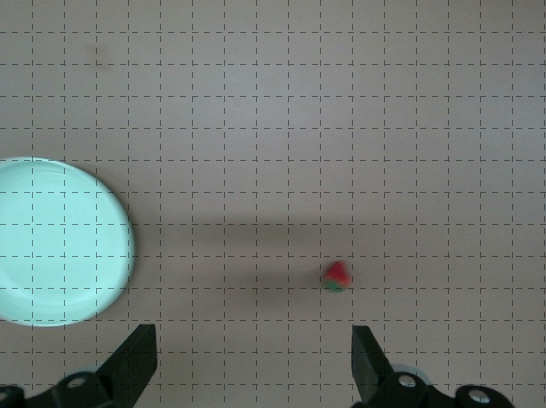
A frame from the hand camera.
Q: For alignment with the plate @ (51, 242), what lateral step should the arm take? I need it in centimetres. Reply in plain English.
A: Something like 26.1 centimetres left.
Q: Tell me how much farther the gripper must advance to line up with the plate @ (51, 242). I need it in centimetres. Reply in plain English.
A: Still 23.2 centimetres.
